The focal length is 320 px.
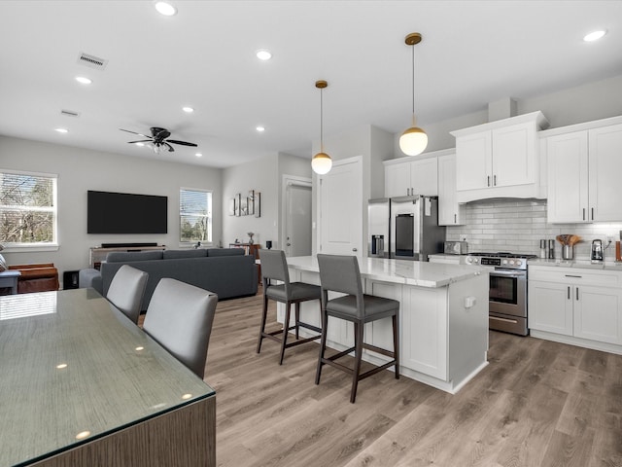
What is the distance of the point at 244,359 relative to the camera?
9.52 ft

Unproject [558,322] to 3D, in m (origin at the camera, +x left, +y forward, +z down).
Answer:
(-2.57, 3.37, 0.92)

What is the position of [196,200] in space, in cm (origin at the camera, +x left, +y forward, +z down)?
(288, 820, -82)

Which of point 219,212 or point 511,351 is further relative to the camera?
point 219,212

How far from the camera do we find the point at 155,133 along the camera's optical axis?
5.21 m

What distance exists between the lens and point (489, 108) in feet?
13.5

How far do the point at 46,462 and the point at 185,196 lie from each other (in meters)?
8.02

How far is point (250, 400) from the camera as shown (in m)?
2.21

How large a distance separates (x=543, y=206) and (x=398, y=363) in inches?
111

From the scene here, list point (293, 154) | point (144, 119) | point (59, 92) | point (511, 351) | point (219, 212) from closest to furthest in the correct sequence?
point (511, 351) < point (59, 92) < point (144, 119) < point (293, 154) < point (219, 212)

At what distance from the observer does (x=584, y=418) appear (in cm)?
200

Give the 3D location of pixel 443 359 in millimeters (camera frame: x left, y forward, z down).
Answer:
(-936, 2293, 888)

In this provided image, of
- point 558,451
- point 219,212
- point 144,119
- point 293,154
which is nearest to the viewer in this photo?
point 558,451

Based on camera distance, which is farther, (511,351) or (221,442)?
(511,351)

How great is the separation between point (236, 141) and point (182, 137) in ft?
3.12

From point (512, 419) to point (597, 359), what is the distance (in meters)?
1.67

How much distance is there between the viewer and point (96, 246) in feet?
21.9

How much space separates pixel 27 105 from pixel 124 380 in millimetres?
5260

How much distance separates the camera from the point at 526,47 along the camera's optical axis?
2.91 m

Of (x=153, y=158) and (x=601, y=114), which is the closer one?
(x=601, y=114)

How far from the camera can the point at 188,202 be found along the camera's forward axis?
803 centimetres

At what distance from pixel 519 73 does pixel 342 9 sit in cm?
215

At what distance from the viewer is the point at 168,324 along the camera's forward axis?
1.16 meters
